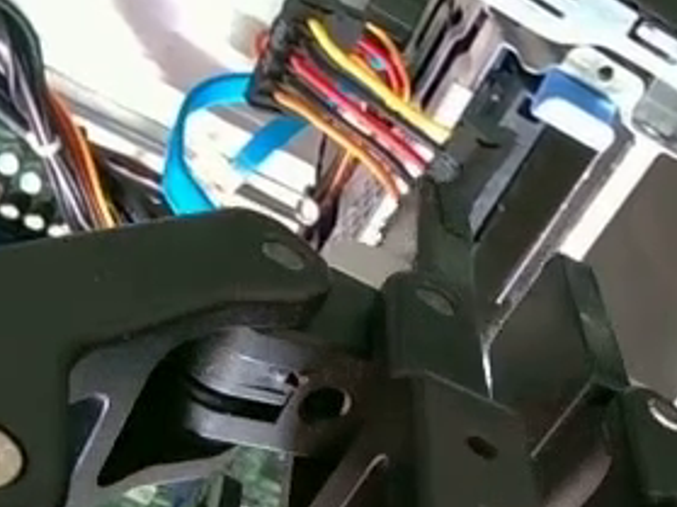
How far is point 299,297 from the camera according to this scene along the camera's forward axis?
0.113 meters

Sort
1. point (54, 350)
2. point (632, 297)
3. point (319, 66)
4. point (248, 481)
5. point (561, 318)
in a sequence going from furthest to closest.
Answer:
point (248, 481) > point (632, 297) > point (319, 66) > point (561, 318) > point (54, 350)

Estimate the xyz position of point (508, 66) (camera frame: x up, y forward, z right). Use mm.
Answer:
(39, 205, 36)

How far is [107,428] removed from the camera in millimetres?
103

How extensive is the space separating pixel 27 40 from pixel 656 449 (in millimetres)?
229

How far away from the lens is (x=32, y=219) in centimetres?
35.5

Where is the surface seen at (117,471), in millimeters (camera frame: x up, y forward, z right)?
(-25, 110, -25)

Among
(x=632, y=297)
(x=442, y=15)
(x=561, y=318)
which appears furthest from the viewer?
(x=632, y=297)

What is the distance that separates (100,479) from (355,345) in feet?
0.110

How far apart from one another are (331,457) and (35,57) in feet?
0.666

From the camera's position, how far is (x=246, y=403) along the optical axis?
116mm

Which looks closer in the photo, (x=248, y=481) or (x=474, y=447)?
(x=474, y=447)

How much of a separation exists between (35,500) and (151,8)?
29.8cm

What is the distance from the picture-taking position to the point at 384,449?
98mm

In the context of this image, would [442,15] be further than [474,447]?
Yes

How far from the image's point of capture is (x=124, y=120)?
14.33 inches

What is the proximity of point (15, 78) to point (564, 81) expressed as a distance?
162mm

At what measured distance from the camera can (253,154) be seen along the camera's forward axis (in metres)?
0.302

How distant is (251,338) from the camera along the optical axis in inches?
4.35

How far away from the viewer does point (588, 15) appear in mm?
174

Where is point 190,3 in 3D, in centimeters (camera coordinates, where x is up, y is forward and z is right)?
(8.6, 34.7, -5.1)

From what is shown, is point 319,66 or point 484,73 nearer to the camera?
point 319,66

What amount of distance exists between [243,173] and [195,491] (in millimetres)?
160
